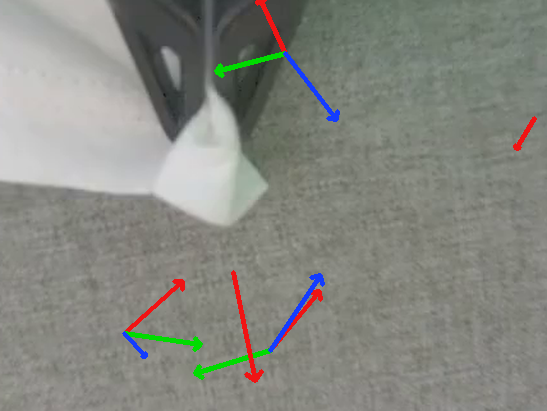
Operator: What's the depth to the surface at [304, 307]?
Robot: 3.7 inches.
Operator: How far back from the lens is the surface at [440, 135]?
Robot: 3.6 inches.
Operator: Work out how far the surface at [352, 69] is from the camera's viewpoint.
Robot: 3.5 inches.
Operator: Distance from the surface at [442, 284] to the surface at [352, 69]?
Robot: 1.4 inches.
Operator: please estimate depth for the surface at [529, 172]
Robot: 3.7 inches.
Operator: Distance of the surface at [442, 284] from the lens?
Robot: 3.8 inches.
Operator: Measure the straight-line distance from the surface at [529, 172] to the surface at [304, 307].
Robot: 1.5 inches.
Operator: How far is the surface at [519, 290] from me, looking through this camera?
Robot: 3.8 inches.
